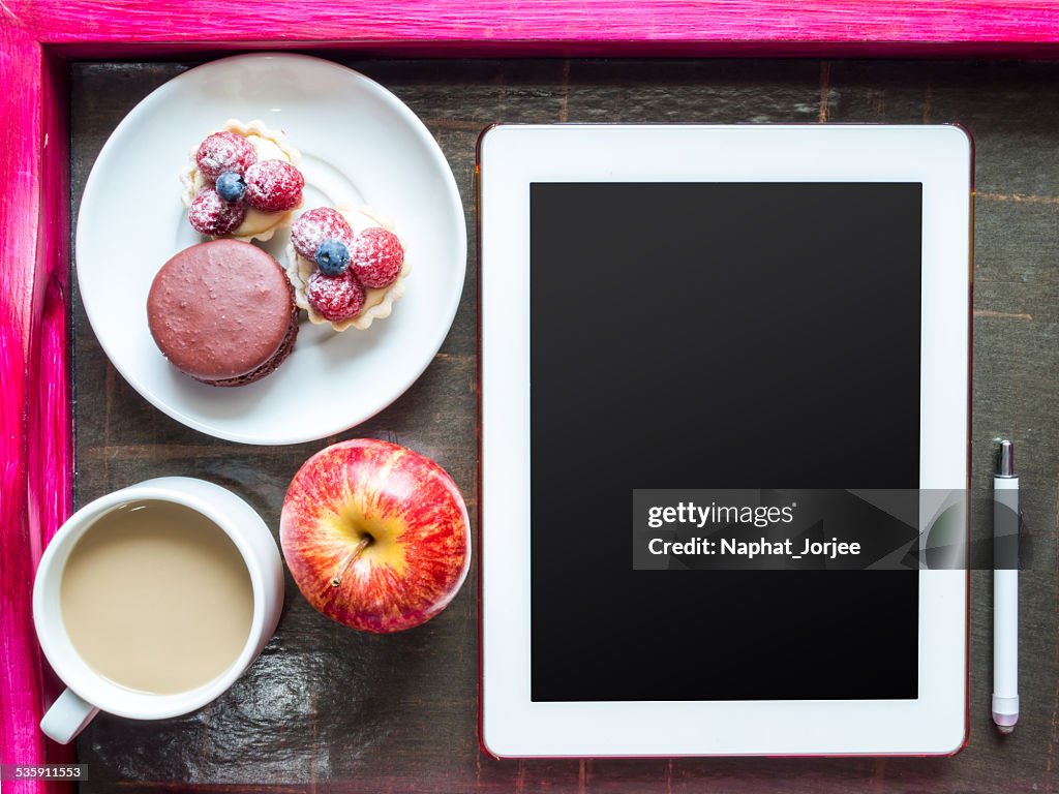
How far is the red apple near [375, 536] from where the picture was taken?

The camera is 15.6 inches from the red apple near [375, 536].

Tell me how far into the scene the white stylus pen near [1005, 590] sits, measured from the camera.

16.8 inches from the camera.

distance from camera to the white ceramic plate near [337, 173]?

Looks like 16.6 inches.

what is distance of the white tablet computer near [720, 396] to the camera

That's 16.4 inches.

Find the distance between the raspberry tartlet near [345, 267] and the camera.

15.6 inches, roughly.

